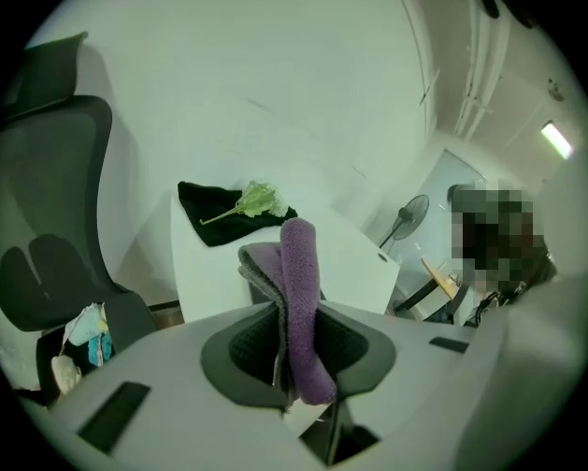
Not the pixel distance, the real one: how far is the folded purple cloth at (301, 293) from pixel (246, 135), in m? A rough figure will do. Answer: 0.48
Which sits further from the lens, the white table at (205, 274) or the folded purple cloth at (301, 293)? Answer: white table
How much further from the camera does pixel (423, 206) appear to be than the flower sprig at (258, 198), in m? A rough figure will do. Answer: 1.12
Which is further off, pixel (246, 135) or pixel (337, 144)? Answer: pixel (337, 144)
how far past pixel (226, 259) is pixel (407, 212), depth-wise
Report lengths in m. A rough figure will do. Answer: 1.42
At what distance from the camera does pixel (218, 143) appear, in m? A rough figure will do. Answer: 0.35
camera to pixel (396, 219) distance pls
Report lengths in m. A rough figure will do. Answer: 1.80
